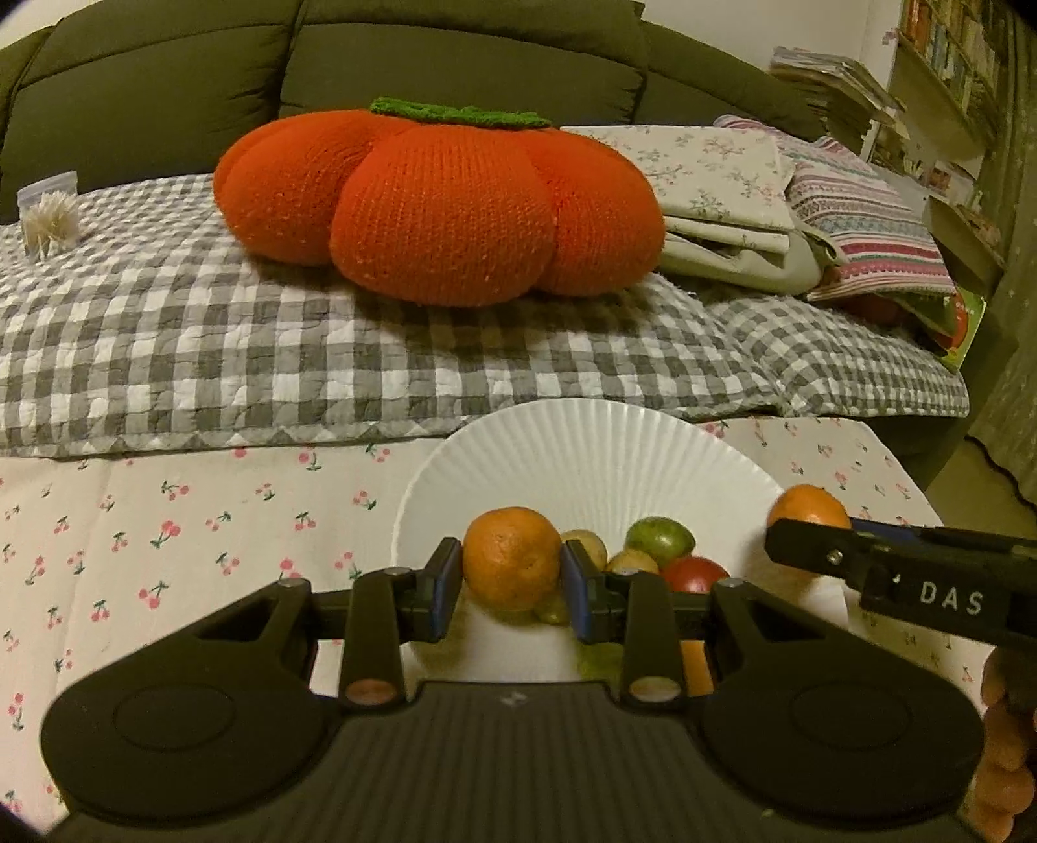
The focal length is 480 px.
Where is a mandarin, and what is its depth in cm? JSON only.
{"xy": [512, 558], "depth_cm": 14.6}
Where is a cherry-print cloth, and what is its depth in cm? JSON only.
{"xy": [195, 519], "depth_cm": 20.4}
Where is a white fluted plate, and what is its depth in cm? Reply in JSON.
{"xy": [584, 448], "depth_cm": 25.7}
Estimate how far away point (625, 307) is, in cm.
36.2
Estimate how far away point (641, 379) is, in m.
0.323
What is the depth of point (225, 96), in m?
0.492
